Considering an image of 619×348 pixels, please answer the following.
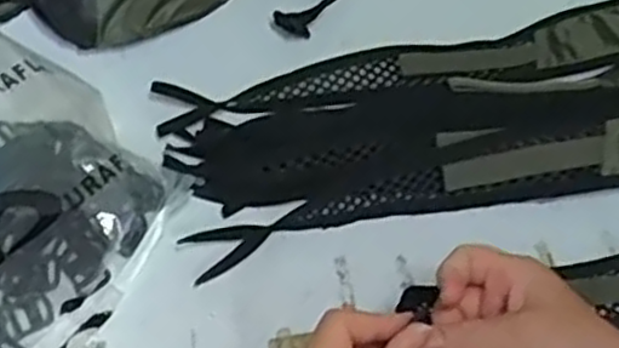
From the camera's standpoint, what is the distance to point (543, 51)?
2.345 ft

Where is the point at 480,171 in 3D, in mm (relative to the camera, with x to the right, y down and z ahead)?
(130, -2, 643)

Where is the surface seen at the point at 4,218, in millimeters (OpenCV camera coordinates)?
(-191, 28, 536)

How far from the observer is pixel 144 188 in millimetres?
628

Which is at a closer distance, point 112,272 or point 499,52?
point 112,272

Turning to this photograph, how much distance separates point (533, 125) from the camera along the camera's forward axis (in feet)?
2.12

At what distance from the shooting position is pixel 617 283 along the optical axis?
0.61 metres

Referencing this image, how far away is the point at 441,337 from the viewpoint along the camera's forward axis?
463 millimetres

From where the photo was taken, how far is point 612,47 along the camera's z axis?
0.72 meters

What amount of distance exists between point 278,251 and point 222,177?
0.08 m

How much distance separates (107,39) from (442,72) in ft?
0.94

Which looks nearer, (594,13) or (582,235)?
(582,235)

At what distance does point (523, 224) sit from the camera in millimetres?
640

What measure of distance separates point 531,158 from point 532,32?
0.15 m

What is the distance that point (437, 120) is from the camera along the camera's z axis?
2.130ft

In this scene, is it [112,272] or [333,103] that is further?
[333,103]

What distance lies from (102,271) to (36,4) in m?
0.24

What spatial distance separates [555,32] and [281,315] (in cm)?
34.8

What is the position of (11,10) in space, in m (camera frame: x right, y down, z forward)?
(-0.258, -0.142, 0.736)

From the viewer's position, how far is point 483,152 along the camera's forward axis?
0.64 meters

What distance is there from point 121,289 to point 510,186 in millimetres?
297
